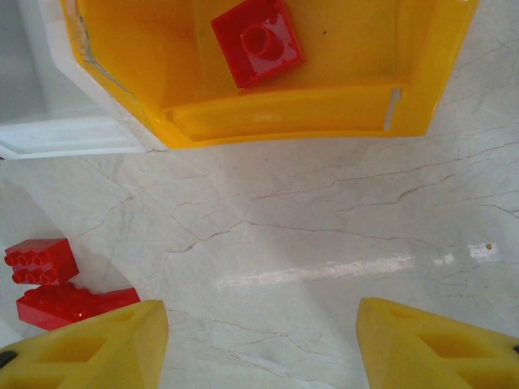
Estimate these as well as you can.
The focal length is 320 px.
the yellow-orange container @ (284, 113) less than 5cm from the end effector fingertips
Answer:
no
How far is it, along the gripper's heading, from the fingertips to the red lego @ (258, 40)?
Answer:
About 9.1cm, forward only.
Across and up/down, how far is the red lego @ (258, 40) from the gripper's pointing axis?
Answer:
The gripper should go 0.1cm left and 7.2cm up.
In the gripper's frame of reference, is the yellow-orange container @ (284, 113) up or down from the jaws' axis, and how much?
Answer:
It's 4.5cm up in the gripper's frame.
